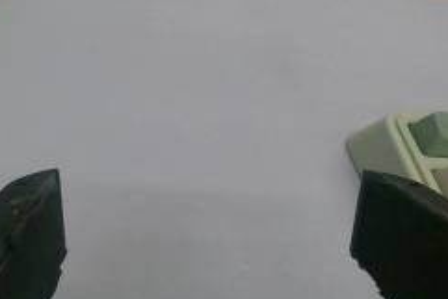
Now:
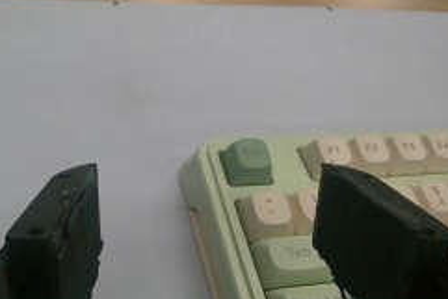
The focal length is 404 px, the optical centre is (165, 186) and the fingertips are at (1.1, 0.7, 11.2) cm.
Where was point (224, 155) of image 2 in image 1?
[414, 126]
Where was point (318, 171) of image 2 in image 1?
out of view
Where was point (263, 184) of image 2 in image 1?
out of view
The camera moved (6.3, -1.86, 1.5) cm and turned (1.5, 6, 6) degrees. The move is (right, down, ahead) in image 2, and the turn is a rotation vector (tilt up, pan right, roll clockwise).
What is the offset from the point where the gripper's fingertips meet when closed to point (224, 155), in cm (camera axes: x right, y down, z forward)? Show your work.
Same point in image 1: (414, 126)
Lens distortion: small
With the camera's turn undone = (414, 126) rotated by (-1.5, -6, -6) degrees = (352, 118)
Disparity in x = 352 − 224 = 128 px
Pixels from centre = 352 − 165 = 187 px
Depth = (focal length × move right − pixels from centre × move ahead) / disparity = (404 × 6.3 − 187 × 1.5) / 128 = (2545.2 − 280.5) / 128 = 2264.7 / 128 = 17.7 cm
Right of the camera = (x − centre x) × depth / focal length = (224 − 165) × 17.7 / 404 = 2.6 cm
Down from the camera = (y − centre y) × depth / focal length = (155 − 186) × 17.7 / 404 = -1.4 cm
Offset = (right, down, depth) − fingertips = (2.6, -1.4, 17.7) − (1.1, 0.7, 11.2) = (1.5, -2.1, 6.5) cm
If I closed now, would that point be between the fingertips? no
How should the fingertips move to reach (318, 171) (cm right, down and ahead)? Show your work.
Same point in image 1: out of view, so can't triangulate
Depth by eye ≈ 17.0 cm
Right of the camera = (x − centre x) × depth / focal length = (318 − 165) × 17.0 / 404 = 6.4 cm
Down from the camera = (y − centre y) × depth / focal length = (171 − 186) × 17.0 / 404 = -0.6 cm
Offset = (right, down, depth) − fingertips = (6.4, -0.6, 17.0) − (1.1, 0.7, 11.2) = (5.3, -1.3, 5.8) cm
If I closed now, would that point be between the fingertips? no
